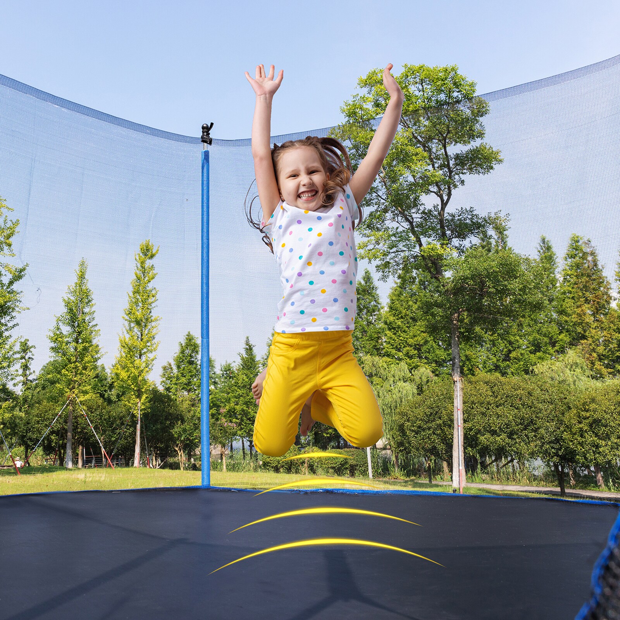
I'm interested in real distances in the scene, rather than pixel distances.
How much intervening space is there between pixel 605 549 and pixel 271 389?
66cm

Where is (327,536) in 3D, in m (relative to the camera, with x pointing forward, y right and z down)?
(2.36, 0.08, 0.98)

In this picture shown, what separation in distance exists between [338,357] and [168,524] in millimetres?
2005

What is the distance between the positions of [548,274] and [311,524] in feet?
10.1

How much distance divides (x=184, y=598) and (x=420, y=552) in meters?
0.96

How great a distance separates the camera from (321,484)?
4254mm

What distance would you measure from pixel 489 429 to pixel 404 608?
3.61 meters

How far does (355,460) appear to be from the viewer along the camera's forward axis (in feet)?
18.8

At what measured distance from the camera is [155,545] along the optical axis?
2.21 metres

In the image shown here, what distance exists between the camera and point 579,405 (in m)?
4.27

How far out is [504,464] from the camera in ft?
16.1

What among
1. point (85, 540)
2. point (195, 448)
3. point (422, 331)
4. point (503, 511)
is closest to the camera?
point (85, 540)

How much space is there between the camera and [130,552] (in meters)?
2.11

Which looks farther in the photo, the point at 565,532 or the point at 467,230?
the point at 467,230

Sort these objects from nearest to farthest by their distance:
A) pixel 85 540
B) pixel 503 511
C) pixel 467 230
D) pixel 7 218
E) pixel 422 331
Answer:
pixel 85 540 → pixel 503 511 → pixel 7 218 → pixel 467 230 → pixel 422 331

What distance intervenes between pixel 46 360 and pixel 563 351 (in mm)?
4766

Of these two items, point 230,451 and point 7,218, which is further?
point 230,451

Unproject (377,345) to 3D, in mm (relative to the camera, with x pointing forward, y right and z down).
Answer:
(8656, 1072, 559)

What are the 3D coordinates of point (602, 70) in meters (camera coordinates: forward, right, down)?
(3.96, 2.13, -1.75)

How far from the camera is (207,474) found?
174 inches

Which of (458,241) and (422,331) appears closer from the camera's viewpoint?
(458,241)

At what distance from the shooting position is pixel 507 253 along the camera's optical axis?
14.8 ft

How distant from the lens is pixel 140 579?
1.74 metres
